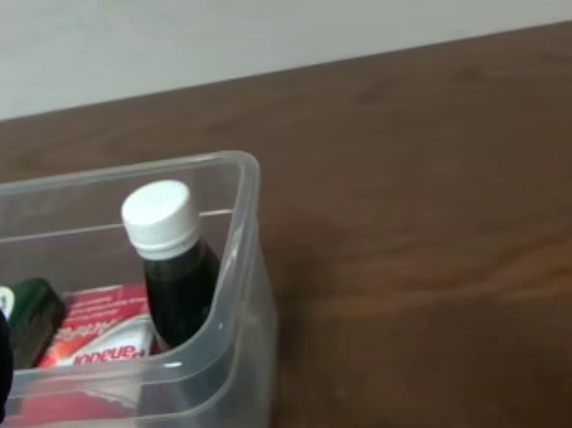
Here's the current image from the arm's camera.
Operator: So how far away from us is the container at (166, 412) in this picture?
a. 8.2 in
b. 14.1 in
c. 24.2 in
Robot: a.
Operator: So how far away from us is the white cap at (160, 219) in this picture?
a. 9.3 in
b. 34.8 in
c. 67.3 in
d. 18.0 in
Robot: a.
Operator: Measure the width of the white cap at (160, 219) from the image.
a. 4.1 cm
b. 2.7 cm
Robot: b.
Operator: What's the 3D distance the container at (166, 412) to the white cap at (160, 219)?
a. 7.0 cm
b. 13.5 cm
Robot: a.
